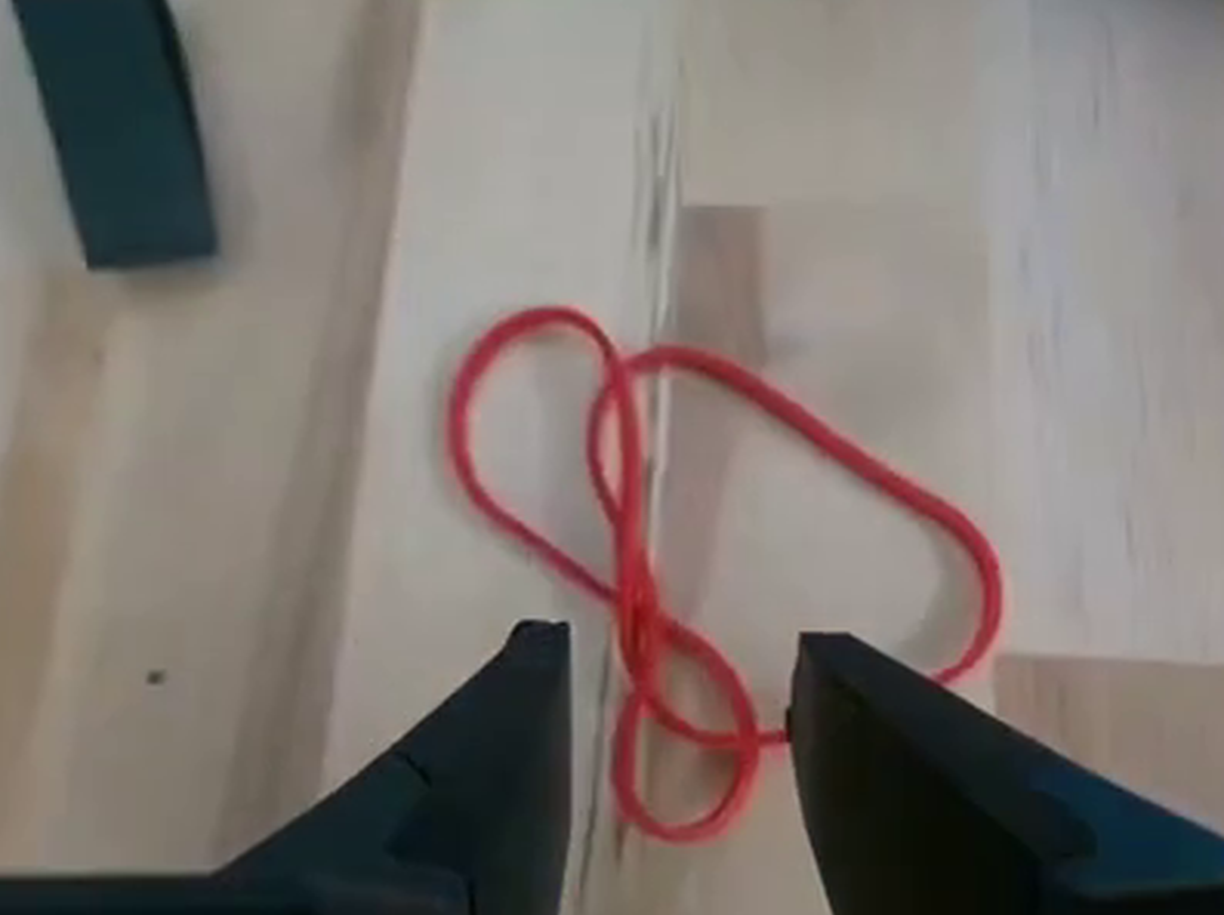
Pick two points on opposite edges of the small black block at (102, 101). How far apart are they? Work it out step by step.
Physical span ≈ 2.0 cm
Opposite edges: (48, 117), (185, 79)
Span in the image = √((185 - 48)² + (117 - 79)²) = 142 px
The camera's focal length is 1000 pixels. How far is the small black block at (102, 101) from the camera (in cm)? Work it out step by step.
Depth = focal length · physical span / span in the image = 1000 · 2.0 / 142 = 14.1 cm
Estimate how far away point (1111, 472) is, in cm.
13.1
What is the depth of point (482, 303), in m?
0.15
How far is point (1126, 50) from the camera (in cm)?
14.5
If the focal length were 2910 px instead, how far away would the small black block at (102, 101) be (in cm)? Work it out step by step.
Depth = focal length · physical span / span in the image = 2910 · 2.0 / 142 = 41.0 cm
